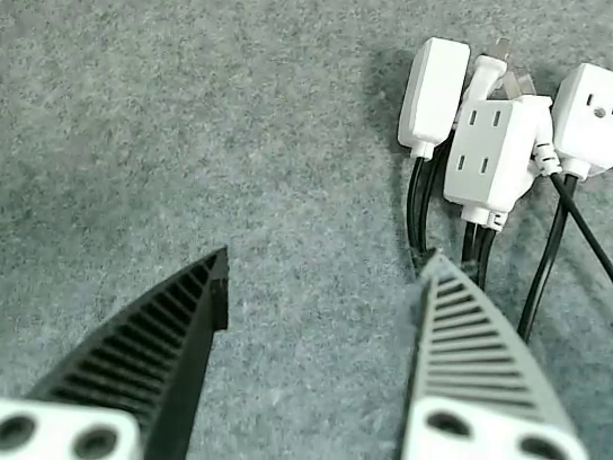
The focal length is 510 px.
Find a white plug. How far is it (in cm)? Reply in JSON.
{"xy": [438, 68], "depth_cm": 23.5}
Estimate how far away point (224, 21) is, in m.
0.282
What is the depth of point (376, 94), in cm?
26.5
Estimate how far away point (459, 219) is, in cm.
24.6
